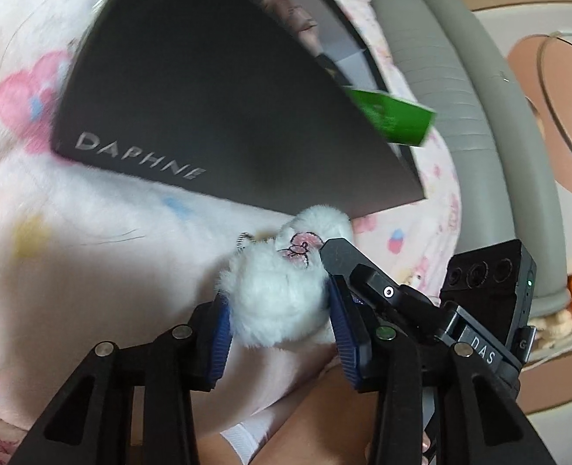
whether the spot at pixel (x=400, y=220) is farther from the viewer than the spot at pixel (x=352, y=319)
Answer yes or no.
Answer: Yes.
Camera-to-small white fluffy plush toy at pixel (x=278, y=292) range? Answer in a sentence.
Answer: It's 10.6 centimetres away.
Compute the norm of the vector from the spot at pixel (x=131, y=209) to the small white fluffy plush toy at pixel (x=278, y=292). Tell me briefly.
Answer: Roughly 7.6 centimetres.
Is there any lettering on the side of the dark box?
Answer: Yes, there is white lettering on its side.
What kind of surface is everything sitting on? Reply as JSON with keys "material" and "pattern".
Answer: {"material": "fabric", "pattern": "pale with pink, blue and yellow patches"}
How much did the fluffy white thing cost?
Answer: I can't tell its price from the photo.
